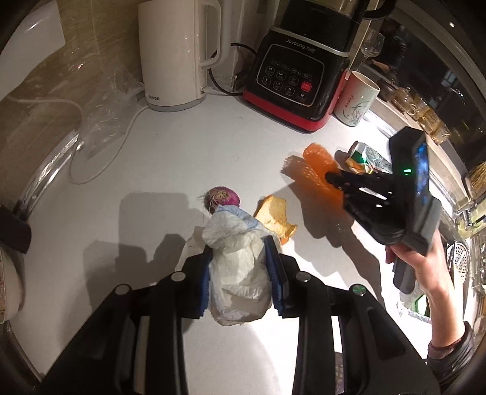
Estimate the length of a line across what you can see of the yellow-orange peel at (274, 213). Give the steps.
Actual size ≈ 6.2 cm
Edges: (262, 201), (294, 233)
Size in pixels = √((294 − 262)² + (233 − 201)²) = 45 px
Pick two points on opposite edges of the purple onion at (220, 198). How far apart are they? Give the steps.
Actual size ≈ 4.7 cm
Edges: (204, 203), (237, 194)
Size in pixels = √((237 − 204)² + (203 − 194)²) = 34 px
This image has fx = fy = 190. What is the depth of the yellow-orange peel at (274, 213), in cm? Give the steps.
Depth = focal length × actual size / size in pixels = 190 × 6.2 / 45 = 26.2 cm
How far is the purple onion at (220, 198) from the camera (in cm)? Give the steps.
Depth = focal length × actual size / size in pixels = 190 × 4.7 / 34 = 26.3 cm
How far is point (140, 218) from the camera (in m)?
0.233
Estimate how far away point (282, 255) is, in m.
0.093
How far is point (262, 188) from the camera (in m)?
0.280
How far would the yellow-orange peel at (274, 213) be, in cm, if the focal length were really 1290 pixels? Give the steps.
Depth = focal length × actual size / size in pixels = 1290 × 6.2 / 45 = 177.7 cm
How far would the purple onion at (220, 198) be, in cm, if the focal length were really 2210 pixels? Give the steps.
Depth = focal length × actual size / size in pixels = 2210 × 4.7 / 34 = 305.5 cm
